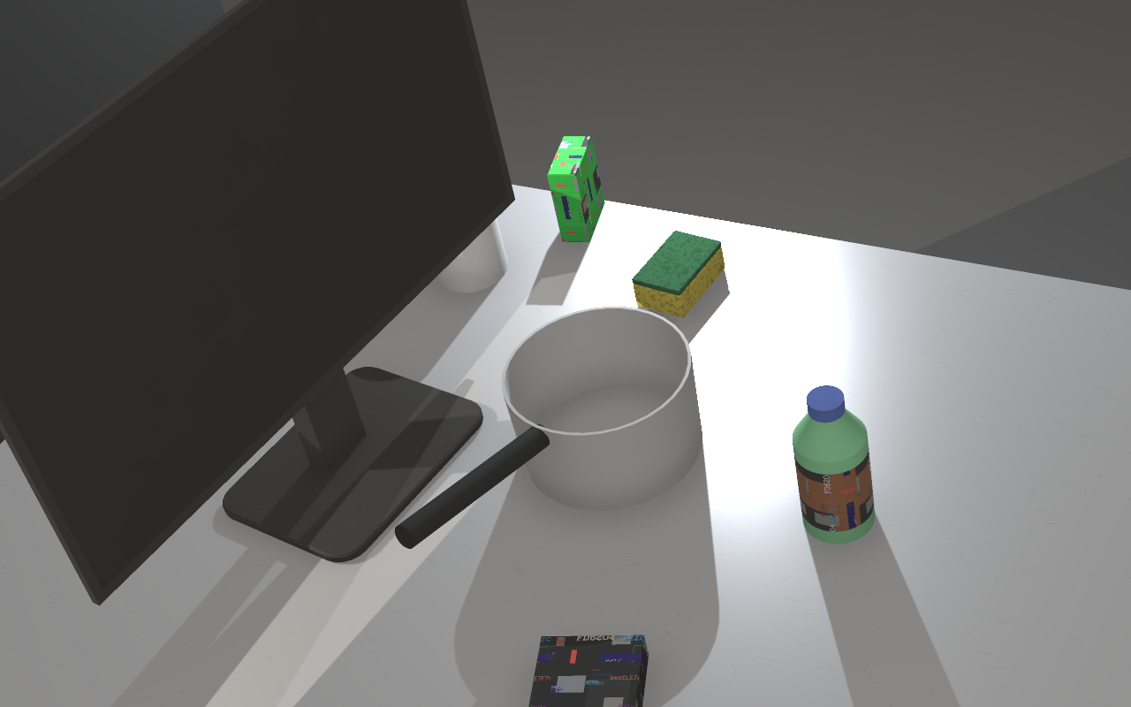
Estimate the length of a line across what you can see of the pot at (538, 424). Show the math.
Actual size ≈ 15.1 cm
Opposite edges: (523, 340), (553, 499)
Size in pixels = √((553 − 523)² + (499 − 340)²) = 162 px
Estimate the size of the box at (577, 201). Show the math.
Actual size ≈ 11.2 cm
Opposite edges: (565, 137), (586, 241)
Size in pixels = √((586 − 565)² + (241 − 137)²) = 106 px
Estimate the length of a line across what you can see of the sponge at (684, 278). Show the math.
Actual size ≈ 6.3 cm
Opposite edges: (655, 253), (702, 293)
Size in pixels = √((702 − 655)² + (293 − 253)²) = 62 px
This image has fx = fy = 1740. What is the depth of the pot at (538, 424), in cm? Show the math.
Distance = focal length × actual size / size in pixels = 1740 × 15.1 / 162 = 162.2 cm
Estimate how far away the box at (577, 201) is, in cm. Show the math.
Distance = focal length × actual size / size in pixels = 1740 × 11.2 / 106 = 183.8 cm
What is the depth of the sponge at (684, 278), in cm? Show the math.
Distance = focal length × actual size / size in pixels = 1740 × 6.3 / 62 = 176.8 cm
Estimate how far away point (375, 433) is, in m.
1.65
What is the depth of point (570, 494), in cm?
153.2
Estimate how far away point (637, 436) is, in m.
1.48
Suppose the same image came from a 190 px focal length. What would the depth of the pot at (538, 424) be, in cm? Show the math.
Distance = focal length × actual size / size in pixels = 190 × 15.1 / 162 = 17.7 cm
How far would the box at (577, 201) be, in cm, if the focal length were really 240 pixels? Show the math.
Distance = focal length × actual size / size in pixels = 240 × 11.2 / 106 = 25.4 cm
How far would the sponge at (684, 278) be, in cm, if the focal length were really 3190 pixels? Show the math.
Distance = focal length × actual size / size in pixels = 3190 × 6.3 / 62 = 324.1 cm
